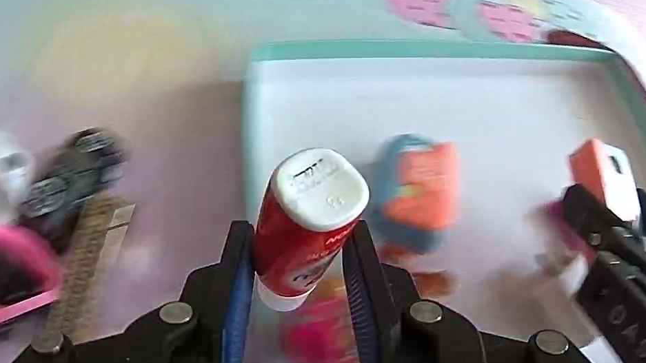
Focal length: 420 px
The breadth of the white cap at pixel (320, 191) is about 0.018 m.
